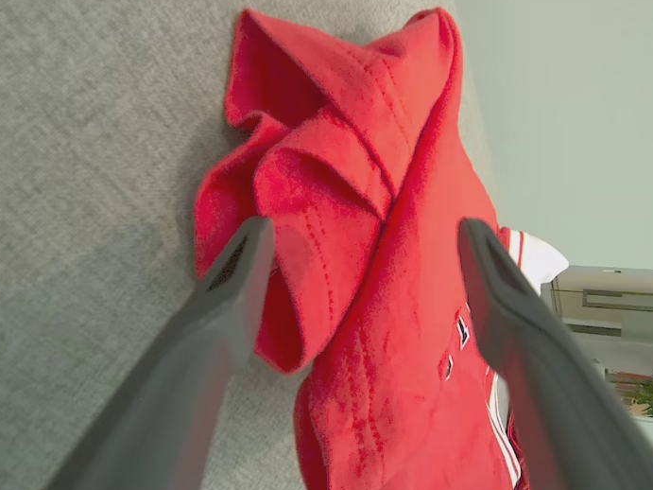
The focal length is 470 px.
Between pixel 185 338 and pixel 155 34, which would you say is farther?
pixel 155 34

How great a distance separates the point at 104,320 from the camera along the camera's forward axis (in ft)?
0.358

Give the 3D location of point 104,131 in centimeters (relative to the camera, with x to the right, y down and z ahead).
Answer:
(-4.8, -2.5, 10.1)

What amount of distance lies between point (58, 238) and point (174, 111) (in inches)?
1.56

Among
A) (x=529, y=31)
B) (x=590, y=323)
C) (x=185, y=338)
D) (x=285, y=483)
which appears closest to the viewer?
(x=185, y=338)

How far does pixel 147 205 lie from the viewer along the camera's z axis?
11.2cm

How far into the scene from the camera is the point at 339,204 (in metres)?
0.126

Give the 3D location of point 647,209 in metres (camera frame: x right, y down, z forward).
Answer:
(0.562, -0.061, 0.773)

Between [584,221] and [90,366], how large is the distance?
36.18 inches

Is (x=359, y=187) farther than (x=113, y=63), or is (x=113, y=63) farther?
(x=359, y=187)

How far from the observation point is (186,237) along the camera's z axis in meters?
0.122

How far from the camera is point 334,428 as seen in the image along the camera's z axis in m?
0.122

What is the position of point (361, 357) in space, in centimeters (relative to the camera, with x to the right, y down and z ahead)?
(1.0, 3.0, 12.6)

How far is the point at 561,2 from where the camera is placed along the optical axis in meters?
0.580

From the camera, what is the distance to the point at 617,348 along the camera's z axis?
3768mm

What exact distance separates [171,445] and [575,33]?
725 mm

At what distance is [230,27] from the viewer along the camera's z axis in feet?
0.407

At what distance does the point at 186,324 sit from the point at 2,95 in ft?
0.185

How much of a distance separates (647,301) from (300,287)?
4.094 metres

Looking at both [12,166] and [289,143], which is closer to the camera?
[12,166]

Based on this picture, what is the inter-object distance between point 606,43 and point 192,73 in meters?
0.681

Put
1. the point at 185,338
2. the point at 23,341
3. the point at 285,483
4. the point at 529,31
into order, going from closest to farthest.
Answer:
1. the point at 185,338
2. the point at 23,341
3. the point at 285,483
4. the point at 529,31

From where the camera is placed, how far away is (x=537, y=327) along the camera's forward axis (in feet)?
0.244
